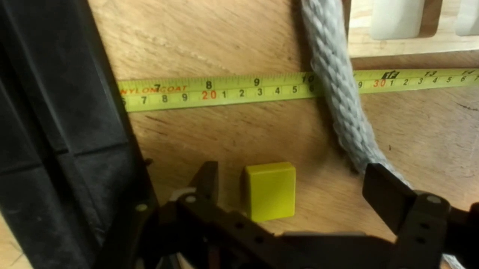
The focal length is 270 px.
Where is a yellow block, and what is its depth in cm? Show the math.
Position in the image: (270, 178)
Opposite edges: (269, 163), (271, 219)
Size in the image = √((271 − 269)² + (219 − 163)²) = 56 px
Real size ≈ 3.3 cm
Depth = focal length × real size / size in the image = 270 × 3.3 / 56 = 15.9 cm
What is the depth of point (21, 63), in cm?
10.8
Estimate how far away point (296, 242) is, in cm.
9.1
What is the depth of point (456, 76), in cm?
16.5
